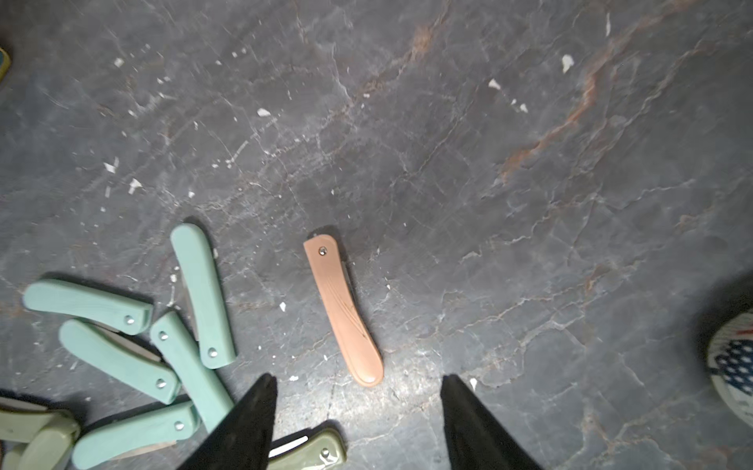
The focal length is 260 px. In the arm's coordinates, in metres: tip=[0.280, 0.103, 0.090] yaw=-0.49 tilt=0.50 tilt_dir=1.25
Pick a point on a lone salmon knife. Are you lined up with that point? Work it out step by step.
Lone salmon knife: at (342, 309)
Where the gripper would land: (375, 318)
Error right in the image ~ -0.022 m
Error up in the image ~ 0.007 m
Image right, in the arm's axes = (cos(yaw), sin(yaw)) = (cos(-0.49), sin(-0.49)) = (0.882, -0.471)
Image up, in the arm's axes = (-sin(yaw), cos(yaw)) = (0.471, 0.882)
Move = error right * image right + error up * image up = -0.022 * (0.882, -0.471) + 0.007 * (0.471, 0.882) = (-0.016, 0.017) m
Target = tip + move = (0.280, 0.103) + (-0.016, 0.017) = (0.264, 0.120) m
Length of the move = sqrt((-0.016)**2 + 0.017**2) = 0.023 m
Lined up (within 0.02 m)? 0.023 >= 0.02, so no
